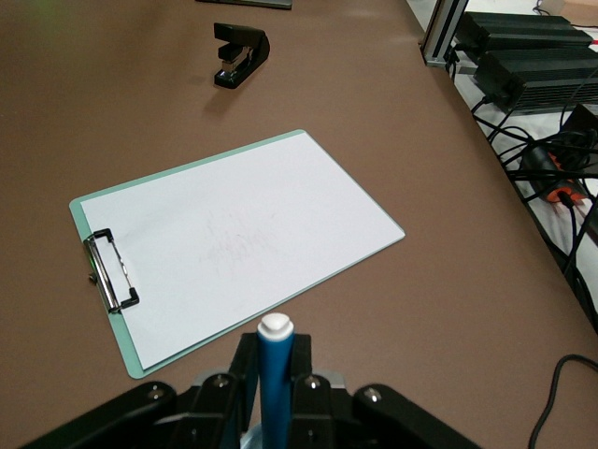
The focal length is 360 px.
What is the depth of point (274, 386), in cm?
14.8
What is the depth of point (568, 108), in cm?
65.1
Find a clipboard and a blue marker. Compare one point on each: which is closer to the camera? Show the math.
Clipboard: at (256, 238), depth ≈ 38.8 cm
Blue marker: at (275, 329), depth ≈ 14.1 cm
Compare the depths: 14.1 < 38.8
Closer to the camera: blue marker
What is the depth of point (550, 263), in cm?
41.3
